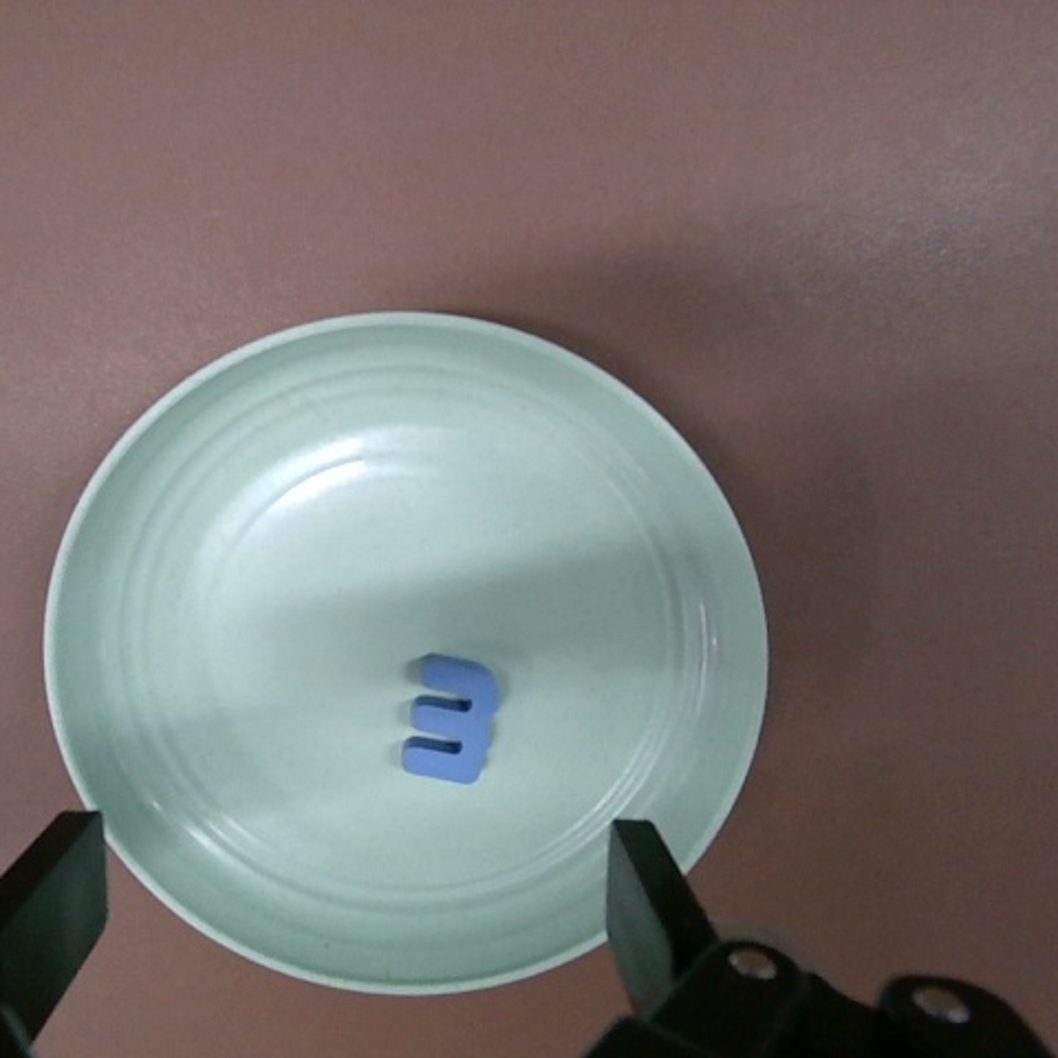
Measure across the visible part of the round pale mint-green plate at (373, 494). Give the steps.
Real size ≈ 19.8 cm
Edges: (136, 875), (669, 427)
Size in the image = √((669 - 136)² + (875 - 427)²) = 696 px
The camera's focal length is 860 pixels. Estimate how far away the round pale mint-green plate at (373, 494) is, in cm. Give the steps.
Distance from the camera = focal length · real size / size in the image = 860 · 19.8 / 696 = 24.5 cm
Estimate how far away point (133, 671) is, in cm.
25.5
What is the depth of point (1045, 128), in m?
0.225
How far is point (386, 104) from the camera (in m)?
0.230
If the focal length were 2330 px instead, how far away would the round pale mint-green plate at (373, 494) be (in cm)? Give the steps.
Distance from the camera = focal length · real size / size in the image = 2330 · 19.8 / 696 = 66.3 cm
